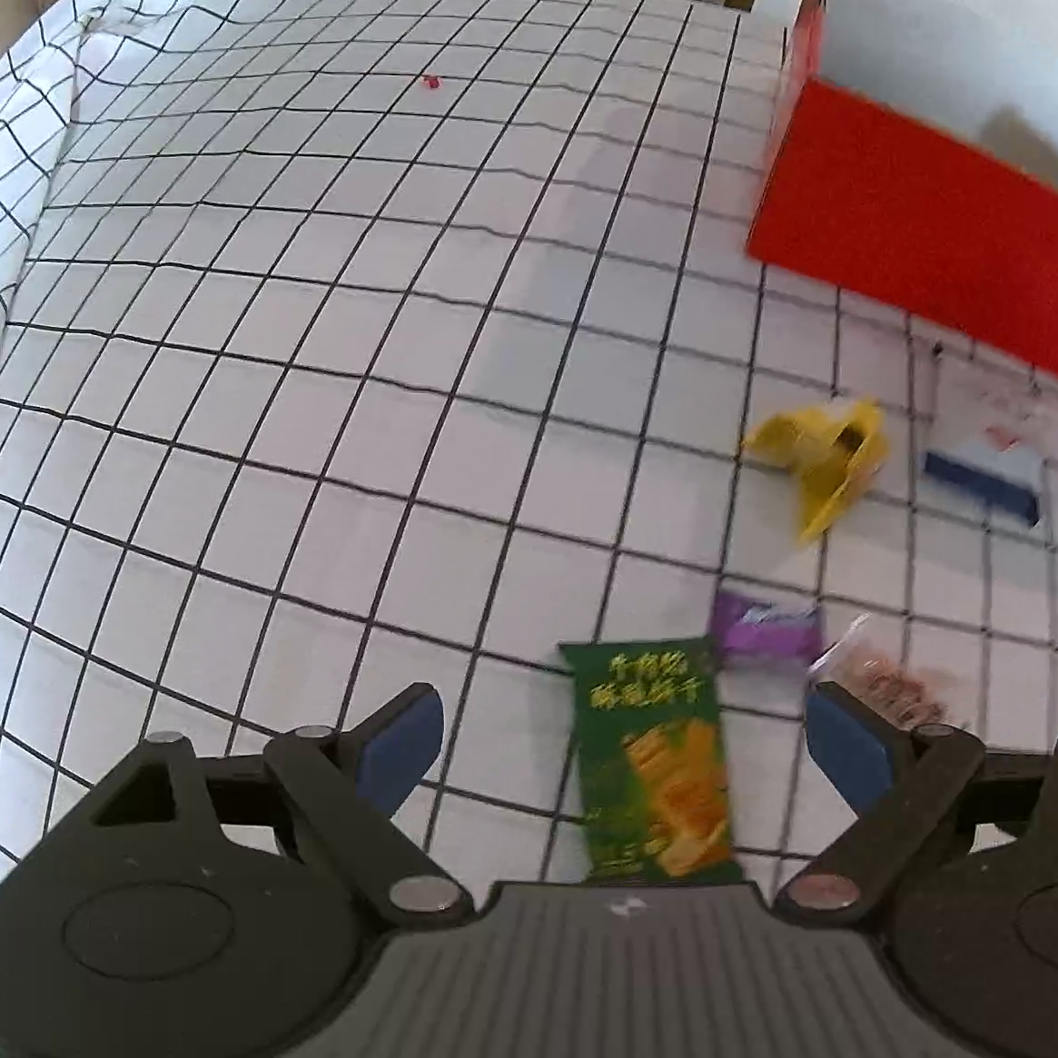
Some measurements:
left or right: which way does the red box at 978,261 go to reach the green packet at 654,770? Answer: left
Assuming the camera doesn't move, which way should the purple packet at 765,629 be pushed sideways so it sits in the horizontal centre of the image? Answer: left
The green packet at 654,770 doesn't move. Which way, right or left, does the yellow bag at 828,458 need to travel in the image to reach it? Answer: left
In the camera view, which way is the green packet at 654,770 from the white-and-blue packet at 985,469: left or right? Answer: left
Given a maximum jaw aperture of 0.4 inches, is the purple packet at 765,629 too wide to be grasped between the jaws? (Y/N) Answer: Y
